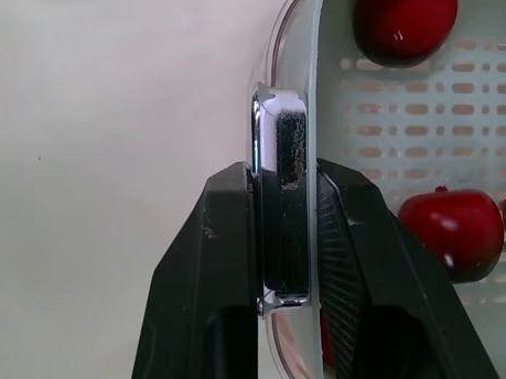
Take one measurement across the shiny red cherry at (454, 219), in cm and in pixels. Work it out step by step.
Physical size: about 2.9 cm
Endpoints: (431, 193), (494, 265)
Size in pixels = sqrt((494 - 431)^2 + (265 - 193)^2) = 96 px
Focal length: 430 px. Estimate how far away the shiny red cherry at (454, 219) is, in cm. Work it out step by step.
Distance from the camera = focal length * physical size / size in pixels = 430 * 2.9 / 96 = 13.0 cm
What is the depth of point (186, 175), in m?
0.190
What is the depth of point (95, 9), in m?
0.186
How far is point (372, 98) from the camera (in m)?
0.143
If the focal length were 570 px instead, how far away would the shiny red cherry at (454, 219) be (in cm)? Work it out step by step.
Distance from the camera = focal length * physical size / size in pixels = 570 * 2.9 / 96 = 17.2 cm
